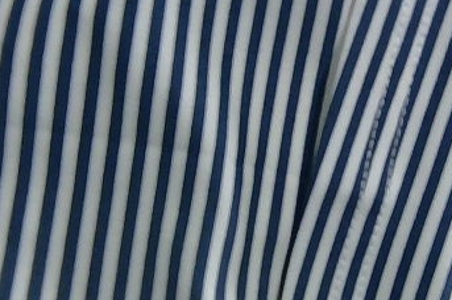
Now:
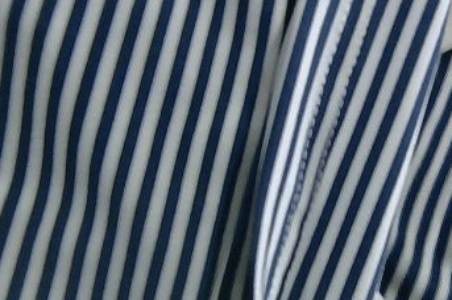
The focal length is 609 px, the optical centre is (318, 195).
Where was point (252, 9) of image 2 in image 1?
out of view
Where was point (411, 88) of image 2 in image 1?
out of view
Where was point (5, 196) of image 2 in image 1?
out of view
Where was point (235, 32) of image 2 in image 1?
out of view
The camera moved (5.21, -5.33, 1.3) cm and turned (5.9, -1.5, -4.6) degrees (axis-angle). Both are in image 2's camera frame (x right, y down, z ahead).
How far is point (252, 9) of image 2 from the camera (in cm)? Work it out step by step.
Same point in image 1: out of view, so can't triangulate
Depth ≈ 15.1 cm
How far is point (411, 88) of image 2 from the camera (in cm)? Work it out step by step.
Same point in image 1: out of view, so can't triangulate
Depth ≈ 15.5 cm
